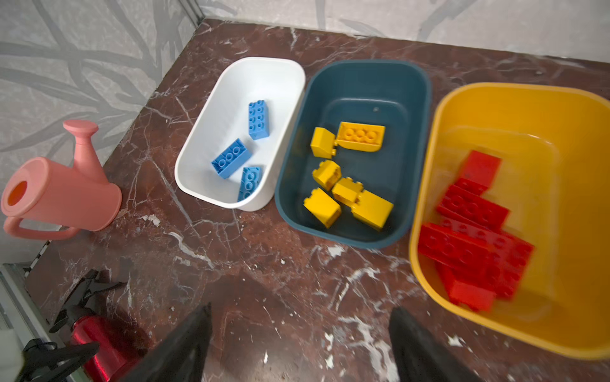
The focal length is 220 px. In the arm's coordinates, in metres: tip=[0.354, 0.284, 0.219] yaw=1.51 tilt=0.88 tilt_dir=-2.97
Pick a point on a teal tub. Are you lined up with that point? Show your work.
Teal tub: pixel (363, 92)
Spot straight below the gripper: (338, 294)
Offset right in the image ~ 0.065 m
Offset up in the image ~ 0.282 m
Image right, in the arm's axes = (cos(yaw), sin(yaw)) = (cos(1.51), sin(1.51)) = (0.061, 0.998)
Image up, in the arm's axes = (-sin(yaw), cos(yaw)) = (-0.998, 0.061)
Move = offset right * image right + offset up * image up = 0.065 * (0.061, 0.998) + 0.282 * (-0.998, 0.061) = (-0.277, 0.082) m
New position = tip + move = (0.354, 0.284) + (-0.277, 0.082) = (0.077, 0.366) m
Length of the move = sqrt((-0.277)**2 + 0.082**2) = 0.289 m
Lined up (within 0.02 m)? 0.289 >= 0.02, so no
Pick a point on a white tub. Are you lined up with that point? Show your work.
White tub: pixel (198, 149)
Spot straight below the gripper: (338, 294)
Offset right in the image ~ -0.215 m
Offset up in the image ~ 0.215 m
Image right, in the arm's axes = (cos(yaw), sin(yaw)) = (cos(1.51), sin(1.51)) = (0.061, 0.998)
Image up, in the arm's axes = (-sin(yaw), cos(yaw)) = (-0.998, 0.061)
Move = offset right * image right + offset up * image up = -0.215 * (0.061, 0.998) + 0.215 * (-0.998, 0.061) = (-0.228, -0.201) m
New position = tip + move = (0.354, 0.284) + (-0.228, -0.201) = (0.126, 0.083) m
Length of the move = sqrt((-0.228)**2 + (-0.201)**2) = 0.304 m
Lined up (within 0.02 m)? 0.304 >= 0.02, so no
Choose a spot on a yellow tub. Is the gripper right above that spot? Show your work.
Yellow tub: pixel (528, 112)
Spot straight below the gripper: (338, 294)
Offset right in the image ~ 0.245 m
Offset up in the image ~ 0.189 m
Image right, in the arm's axes = (cos(yaw), sin(yaw)) = (cos(1.51), sin(1.51)) = (0.061, 0.998)
Image up, in the arm's axes = (-sin(yaw), cos(yaw)) = (-0.998, 0.061)
Move = offset right * image right + offset up * image up = 0.245 * (0.061, 0.998) + 0.189 * (-0.998, 0.061) = (-0.174, 0.256) m
New position = tip + move = (0.354, 0.284) + (-0.174, 0.256) = (0.180, 0.540) m
Length of the move = sqrt((-0.174)**2 + 0.256**2) = 0.310 m
Lined up (within 0.02 m)? 0.310 >= 0.02, so no
